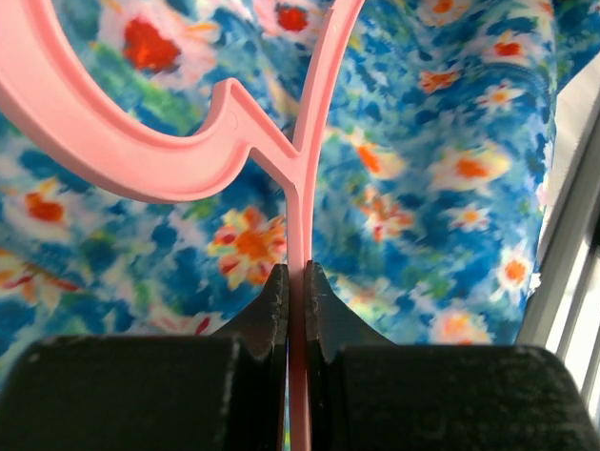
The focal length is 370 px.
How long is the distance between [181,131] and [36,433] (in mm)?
142

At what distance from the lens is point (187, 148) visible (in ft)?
0.306

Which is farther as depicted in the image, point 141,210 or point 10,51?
point 141,210

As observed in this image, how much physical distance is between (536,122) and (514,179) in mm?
39

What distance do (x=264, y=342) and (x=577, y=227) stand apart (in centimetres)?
31.3

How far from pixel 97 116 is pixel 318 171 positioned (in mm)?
122

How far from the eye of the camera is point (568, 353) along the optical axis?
0.253m

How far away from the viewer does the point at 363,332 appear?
0.081 metres

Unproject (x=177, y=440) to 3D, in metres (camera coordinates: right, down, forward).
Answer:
(-0.010, 0.017, 0.029)

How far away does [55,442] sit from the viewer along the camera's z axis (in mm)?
29

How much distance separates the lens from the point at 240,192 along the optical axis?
0.162 meters

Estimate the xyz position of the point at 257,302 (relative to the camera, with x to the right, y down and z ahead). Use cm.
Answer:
(-1.2, 2.1, 10.2)

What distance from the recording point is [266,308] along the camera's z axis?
0.097 meters

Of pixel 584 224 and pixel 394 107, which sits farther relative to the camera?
pixel 584 224

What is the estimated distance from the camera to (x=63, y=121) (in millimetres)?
68

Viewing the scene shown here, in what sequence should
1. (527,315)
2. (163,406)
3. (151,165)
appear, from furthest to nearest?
1. (527,315)
2. (151,165)
3. (163,406)

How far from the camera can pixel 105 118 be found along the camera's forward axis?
74mm
